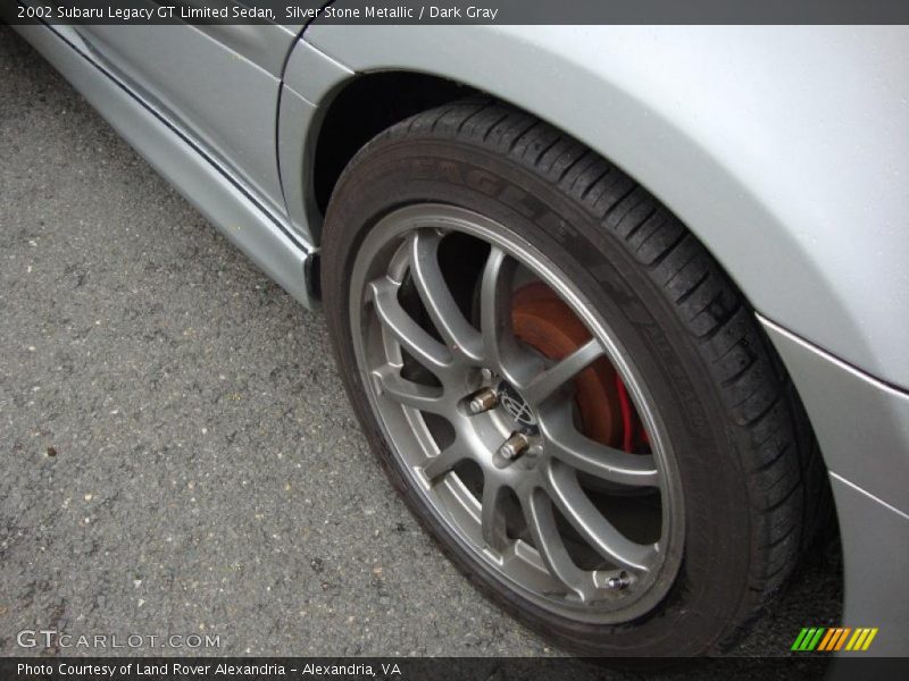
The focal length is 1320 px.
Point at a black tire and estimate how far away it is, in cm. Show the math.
Pixel: (653, 327)
Opposite edges: (431, 114), (781, 586)
Span in the image = √((781 - 431)² + (586 - 114)²) = 588 px
Physical span ≈ 56.0 cm
Distance from the camera = focal length · physical span / span in the image = 1320 · 56.0 / 588 = 125.7 cm
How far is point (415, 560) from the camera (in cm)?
169.8
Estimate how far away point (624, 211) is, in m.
1.233
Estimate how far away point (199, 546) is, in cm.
170.1
